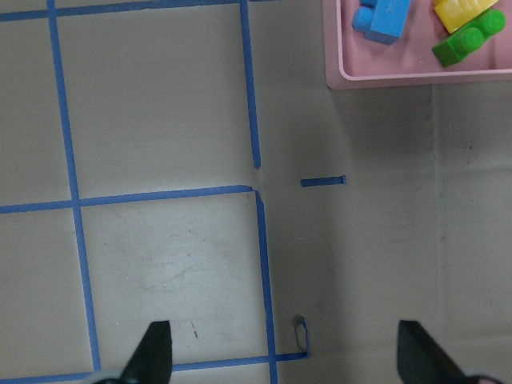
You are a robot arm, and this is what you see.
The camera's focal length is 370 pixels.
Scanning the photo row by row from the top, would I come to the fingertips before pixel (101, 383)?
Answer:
Yes.
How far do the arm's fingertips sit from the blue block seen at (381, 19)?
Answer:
~41.7 cm.
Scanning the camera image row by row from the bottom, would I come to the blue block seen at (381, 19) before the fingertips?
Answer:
No.
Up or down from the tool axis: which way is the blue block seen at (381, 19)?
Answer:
Up.
